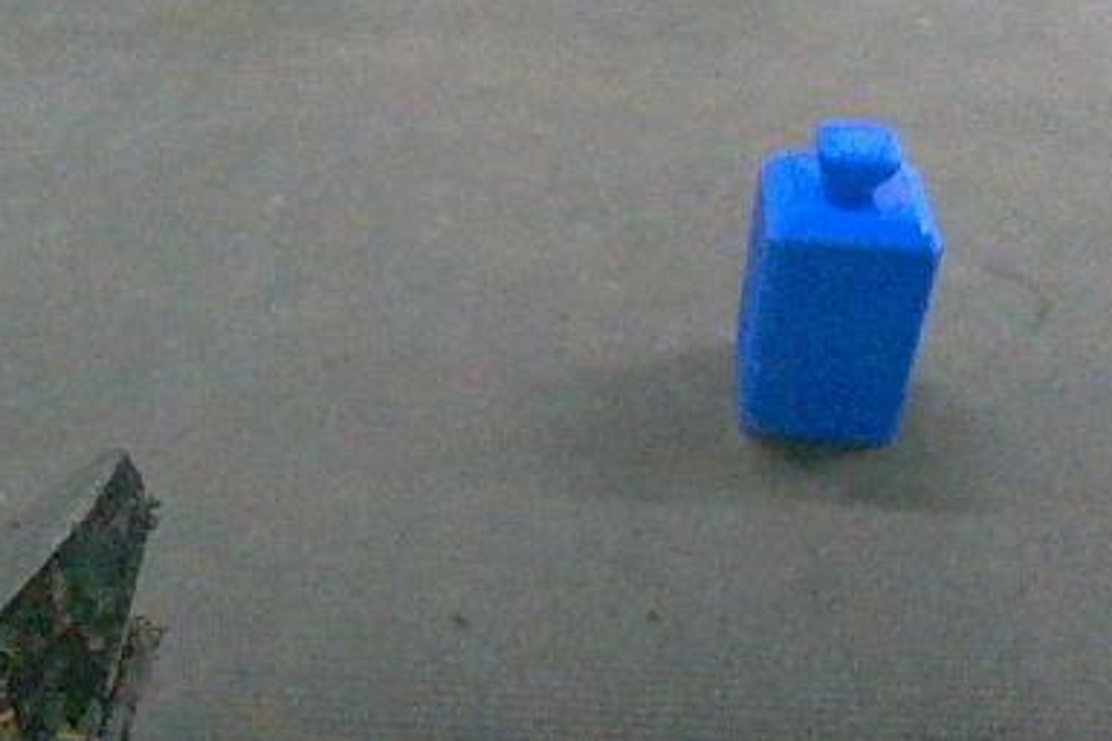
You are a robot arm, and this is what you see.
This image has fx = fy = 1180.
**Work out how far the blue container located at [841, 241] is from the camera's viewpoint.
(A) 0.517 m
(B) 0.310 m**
(B)

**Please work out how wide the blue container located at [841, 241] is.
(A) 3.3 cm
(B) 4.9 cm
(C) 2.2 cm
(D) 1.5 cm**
(B)

